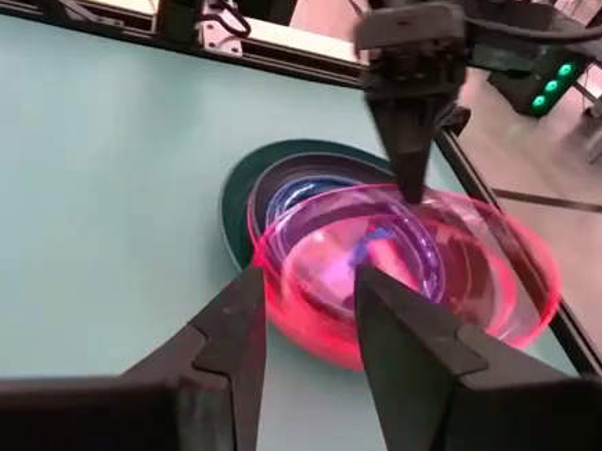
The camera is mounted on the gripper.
Checking pixel (191, 253) against pixel (511, 121), the one with less depth is pixel (191, 253).
The depth of pixel (379, 248) is thirty-eight centimetres.
Measured from the camera, pixel (40, 328) is twenty-eight centimetres away.
Pixel (181, 338) lies at roughly seven centimetres from the camera.
From the viewpoint of this photo, pixel (330, 241) is thirty-seven centimetres away.
